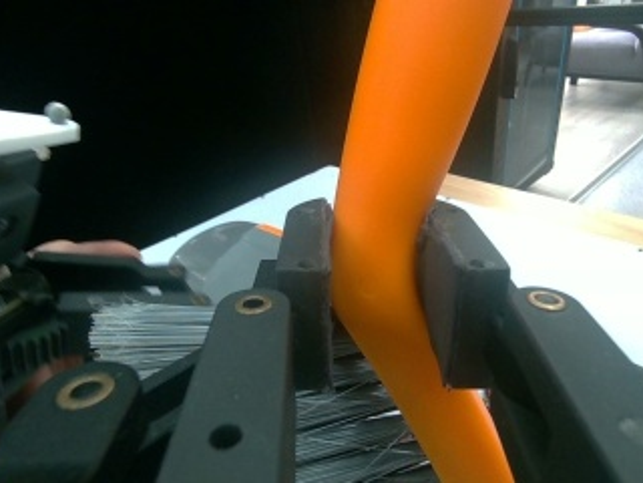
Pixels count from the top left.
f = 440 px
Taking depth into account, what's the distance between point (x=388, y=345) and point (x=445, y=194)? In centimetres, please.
47.7 cm
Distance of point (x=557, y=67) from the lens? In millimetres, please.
1655 mm
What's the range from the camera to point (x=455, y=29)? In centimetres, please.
7.6 cm
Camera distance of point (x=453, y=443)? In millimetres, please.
99 mm
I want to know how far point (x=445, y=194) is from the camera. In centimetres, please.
54.3 cm
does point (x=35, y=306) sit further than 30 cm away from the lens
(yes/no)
no
